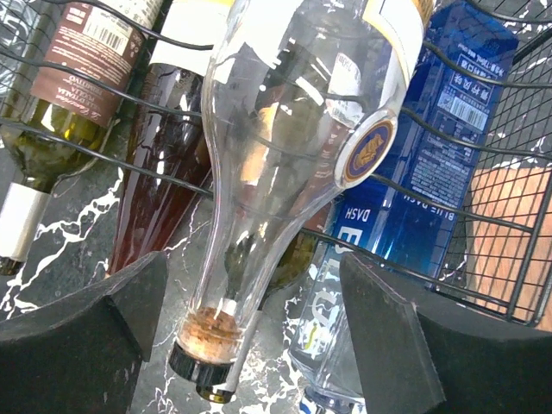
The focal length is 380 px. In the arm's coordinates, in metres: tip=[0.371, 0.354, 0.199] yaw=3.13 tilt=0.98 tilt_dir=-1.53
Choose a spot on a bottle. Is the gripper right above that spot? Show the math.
Bottle: pixel (65, 107)
Spot straight below the gripper: (254, 258)
Error right in the picture ≈ -0.138 m
Error up in the picture ≈ 0.103 m
Picture right, in the arm's axes = (cos(yaw), sin(yaw)) = (cos(3.13), sin(3.13)) = (-1.000, 0.012)
Picture up, in the arm's axes = (-sin(yaw), cos(yaw)) = (-0.012, -1.000)
Move = error right × picture right + error up × picture up = -0.138 × (-1.000, 0.012) + 0.103 × (-0.012, -1.000) = (0.137, -0.105) m
Goal = tip + move = (0.371, 0.354) + (0.137, -0.105) = (0.508, 0.249) m
Length of the move = √(0.137² + (-0.105)²) = 0.173 m
Lined up (within 0.02 m)? 0.173 ≥ 0.02, so no
